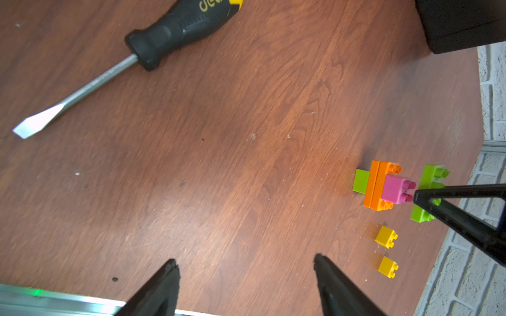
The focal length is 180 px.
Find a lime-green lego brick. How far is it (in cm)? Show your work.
Location: (361, 173)
Edge pixels: (358, 192), (363, 170)
Size in pixels = sqrt((363 - 358)**2 + (192 - 170)**2) = 23 px
Actual size ~ 3.2 cm
Distance from the camera = focal length * actual size / size in pixels = 180 * 3.2 / 23 = 25.0 cm
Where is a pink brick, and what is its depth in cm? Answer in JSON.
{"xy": [398, 184], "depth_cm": 23.3}
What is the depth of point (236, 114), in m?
0.166
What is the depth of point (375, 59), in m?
0.249
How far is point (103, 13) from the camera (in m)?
0.113
